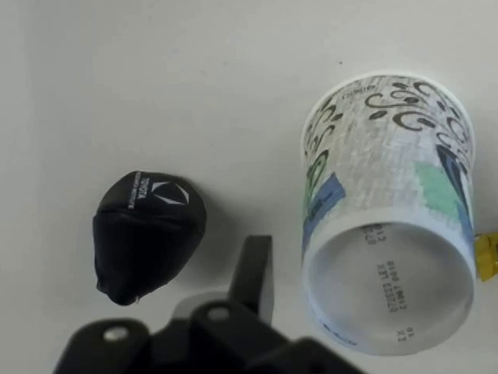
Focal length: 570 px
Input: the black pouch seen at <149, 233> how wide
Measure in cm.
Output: 5.1
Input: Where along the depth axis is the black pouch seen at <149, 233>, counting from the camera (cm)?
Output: 27.3
